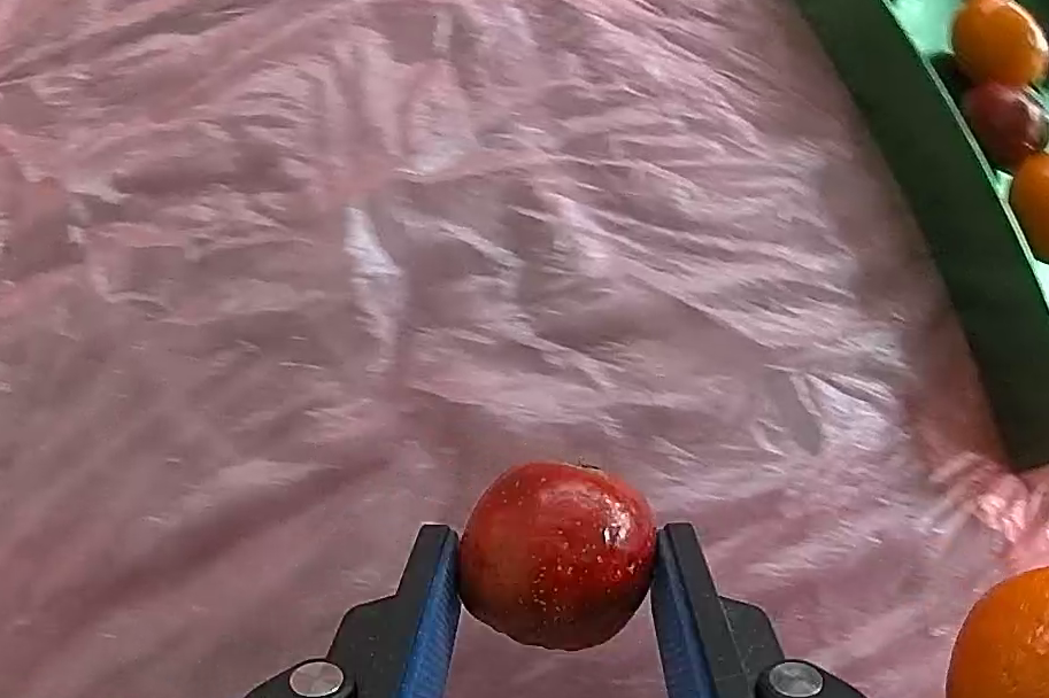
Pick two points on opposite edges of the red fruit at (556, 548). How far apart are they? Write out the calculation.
True span ≈ 3.0 cm
Edges: (540, 647), (571, 464)
Apparent span = √((571 − 540)² + (647 − 464)²) = 186 px
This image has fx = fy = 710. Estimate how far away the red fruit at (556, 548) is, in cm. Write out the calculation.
Depth = focal length × true span ÷ apparent span = 710 × 3.0 ÷ 186 = 11.5 cm
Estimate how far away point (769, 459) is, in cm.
16.4
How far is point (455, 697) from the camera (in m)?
0.14
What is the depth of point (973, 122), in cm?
20.2
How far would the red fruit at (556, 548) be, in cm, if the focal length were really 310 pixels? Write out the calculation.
Depth = focal length × true span ÷ apparent span = 310 × 3.0 ÷ 186 = 5.0 cm
